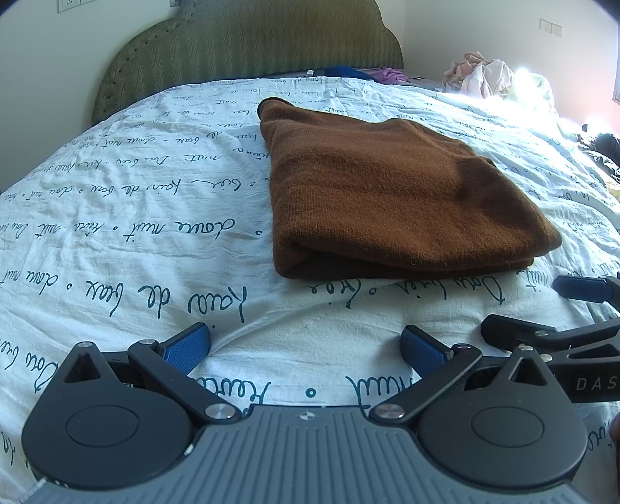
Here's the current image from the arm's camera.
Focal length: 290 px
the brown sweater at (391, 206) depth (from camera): 17 cm
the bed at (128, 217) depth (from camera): 21 cm
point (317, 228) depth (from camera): 14 cm
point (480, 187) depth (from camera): 19 cm
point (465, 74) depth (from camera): 82 cm
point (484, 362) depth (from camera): 8 cm
